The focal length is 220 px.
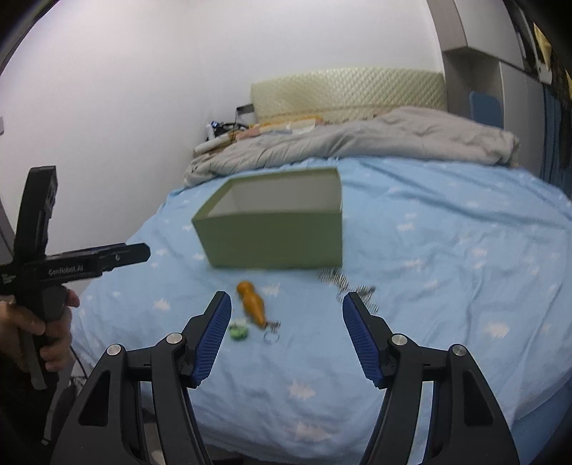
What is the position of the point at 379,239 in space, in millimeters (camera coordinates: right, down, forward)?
(175, 1, 374)

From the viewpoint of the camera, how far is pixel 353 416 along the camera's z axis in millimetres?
157

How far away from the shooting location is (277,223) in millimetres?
315

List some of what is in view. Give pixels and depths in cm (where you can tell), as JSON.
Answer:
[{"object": "open green box", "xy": [275, 240], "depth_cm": 33.3}, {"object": "beaded metal chain", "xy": [339, 279]}, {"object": "small green tag", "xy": [238, 331], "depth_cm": 26.2}, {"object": "orange gourd charm", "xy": [252, 302], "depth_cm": 28.4}]

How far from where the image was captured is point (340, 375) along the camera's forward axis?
198mm

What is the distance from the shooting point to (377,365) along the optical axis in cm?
6.4

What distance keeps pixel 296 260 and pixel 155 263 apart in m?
0.342

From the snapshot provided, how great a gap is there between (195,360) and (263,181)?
43.3cm

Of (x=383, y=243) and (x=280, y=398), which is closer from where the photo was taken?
(x=280, y=398)

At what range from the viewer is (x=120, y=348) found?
5.8 centimetres

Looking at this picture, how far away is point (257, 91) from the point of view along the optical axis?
1.634m

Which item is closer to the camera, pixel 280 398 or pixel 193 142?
pixel 280 398

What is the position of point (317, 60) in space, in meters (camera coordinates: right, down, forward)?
(0.293, -1.544, 1.422)

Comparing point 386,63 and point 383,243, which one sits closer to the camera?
point 383,243

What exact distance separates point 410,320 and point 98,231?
1279 mm

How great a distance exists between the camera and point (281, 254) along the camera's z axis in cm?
34.6

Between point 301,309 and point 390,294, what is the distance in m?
0.126

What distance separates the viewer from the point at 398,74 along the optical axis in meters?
1.251
